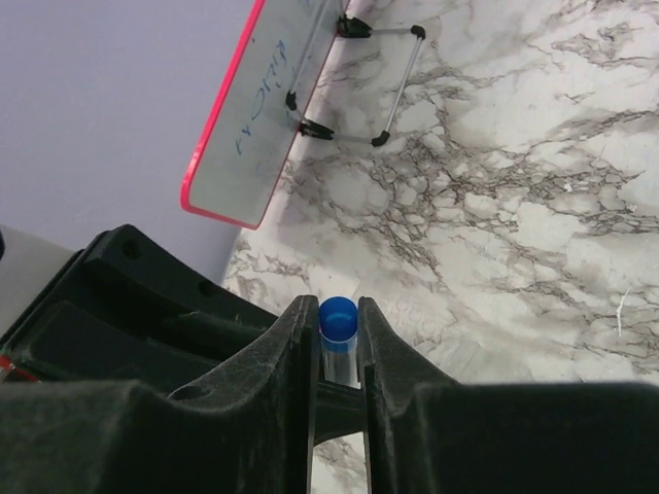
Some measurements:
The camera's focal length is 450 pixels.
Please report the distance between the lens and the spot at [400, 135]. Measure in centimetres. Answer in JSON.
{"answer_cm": 53.5}
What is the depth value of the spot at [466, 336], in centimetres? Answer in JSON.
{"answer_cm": 41.8}
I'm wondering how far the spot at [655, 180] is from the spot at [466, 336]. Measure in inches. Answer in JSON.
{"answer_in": 8.0}
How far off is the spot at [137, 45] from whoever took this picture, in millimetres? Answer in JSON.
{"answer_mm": 605}
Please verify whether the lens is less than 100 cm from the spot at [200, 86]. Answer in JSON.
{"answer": true}
